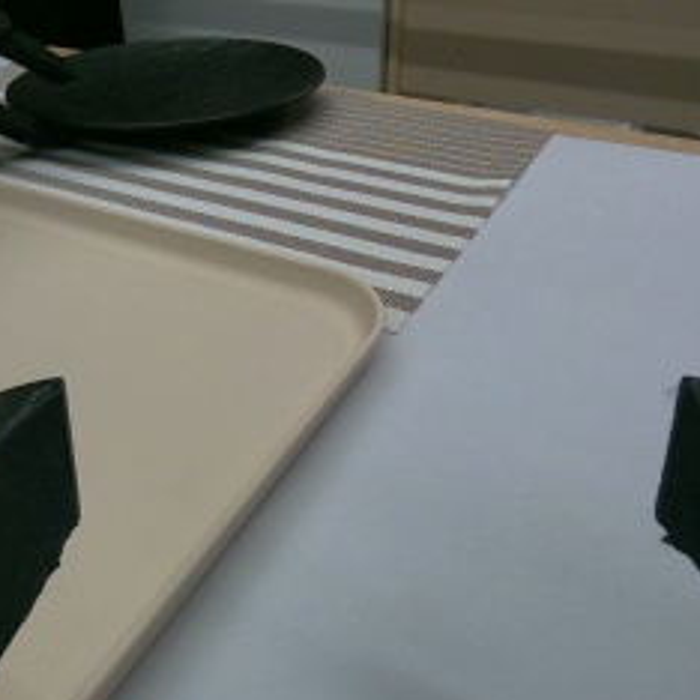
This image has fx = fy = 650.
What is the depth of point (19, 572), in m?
0.076
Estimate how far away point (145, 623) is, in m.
0.136
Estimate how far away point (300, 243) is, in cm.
29.2
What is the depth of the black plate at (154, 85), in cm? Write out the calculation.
Physical size ≈ 20.3 cm
Opposite edges: (7, 96), (323, 74)
Size in pixels = √((323 − 7)² + (96 − 74)²) = 317 px
Distance = focal length × physical size / size in pixels = 650 × 20.3 / 317 = 41.6 cm
